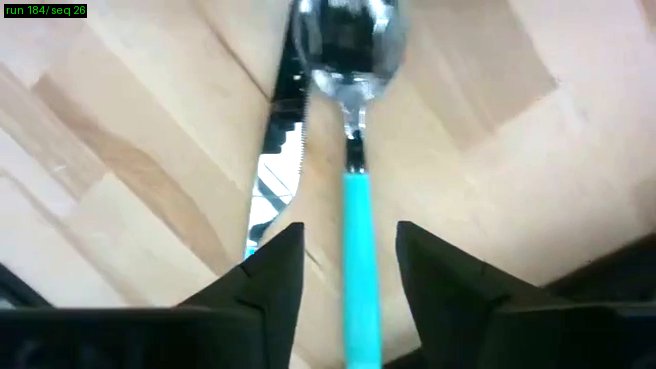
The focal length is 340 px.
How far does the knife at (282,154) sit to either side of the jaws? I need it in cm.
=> Left: 3.0 cm
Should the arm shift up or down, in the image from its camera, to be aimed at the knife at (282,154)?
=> Up
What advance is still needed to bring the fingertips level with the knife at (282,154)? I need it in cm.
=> 4.8 cm
